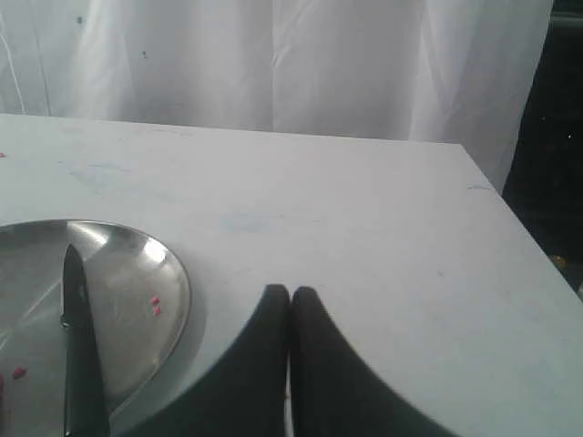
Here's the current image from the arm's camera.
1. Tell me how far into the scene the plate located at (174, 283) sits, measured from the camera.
16.2 in
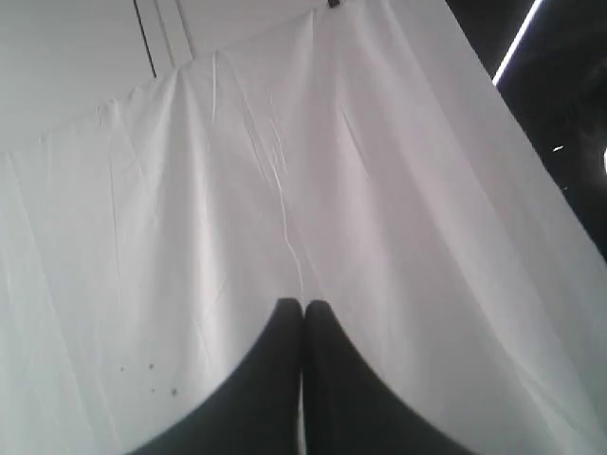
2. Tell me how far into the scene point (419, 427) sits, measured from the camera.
2.4 in
